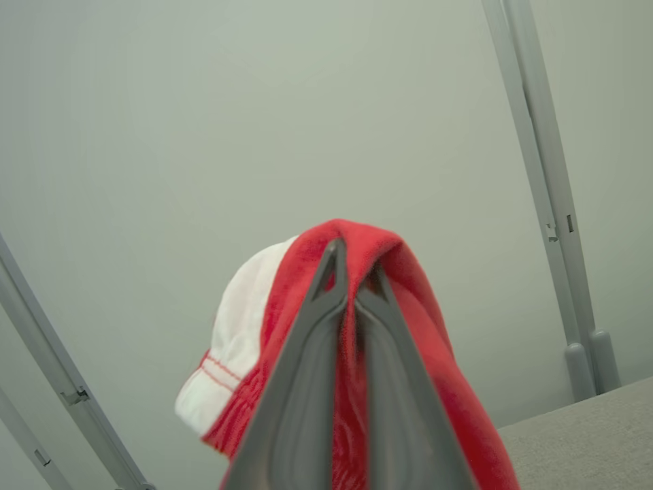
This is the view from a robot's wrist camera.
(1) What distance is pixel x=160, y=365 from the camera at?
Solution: Maybe 46.6 centimetres.
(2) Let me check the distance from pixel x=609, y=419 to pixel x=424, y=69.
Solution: It's about 41.2 centimetres.
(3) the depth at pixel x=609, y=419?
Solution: 31.7 centimetres from the camera.
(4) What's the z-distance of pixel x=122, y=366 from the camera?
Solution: 46.7 centimetres from the camera.
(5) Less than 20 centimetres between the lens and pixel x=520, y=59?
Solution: no
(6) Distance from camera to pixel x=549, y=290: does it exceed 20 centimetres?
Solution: yes
